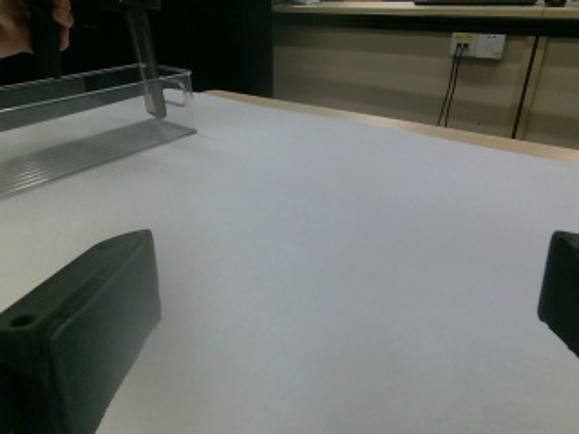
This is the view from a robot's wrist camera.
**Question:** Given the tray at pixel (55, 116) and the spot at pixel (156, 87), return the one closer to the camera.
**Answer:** tray at pixel (55, 116)

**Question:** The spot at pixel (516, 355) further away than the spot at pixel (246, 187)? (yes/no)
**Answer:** No.

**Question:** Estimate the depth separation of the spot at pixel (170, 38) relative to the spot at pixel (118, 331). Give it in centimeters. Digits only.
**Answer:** 115

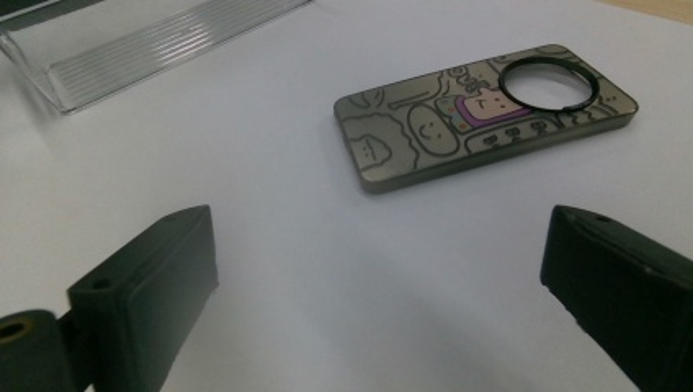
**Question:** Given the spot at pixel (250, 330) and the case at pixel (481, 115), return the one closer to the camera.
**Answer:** spot at pixel (250, 330)

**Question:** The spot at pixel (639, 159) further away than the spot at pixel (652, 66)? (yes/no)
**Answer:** No.

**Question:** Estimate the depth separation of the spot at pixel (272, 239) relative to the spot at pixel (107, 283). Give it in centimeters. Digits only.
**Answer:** 12

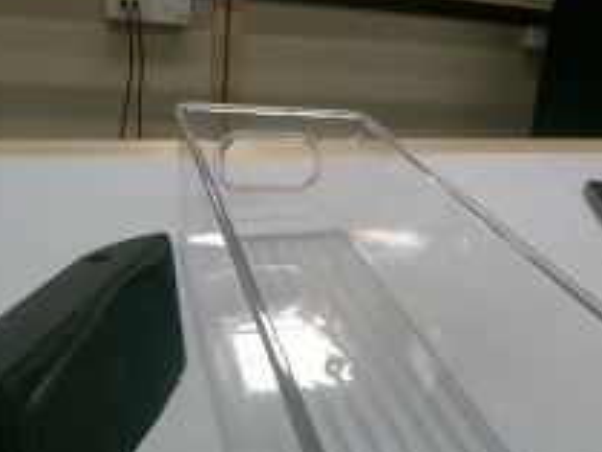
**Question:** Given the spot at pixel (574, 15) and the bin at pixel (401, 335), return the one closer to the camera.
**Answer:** bin at pixel (401, 335)

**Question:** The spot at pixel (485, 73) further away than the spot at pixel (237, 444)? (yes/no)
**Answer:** Yes.

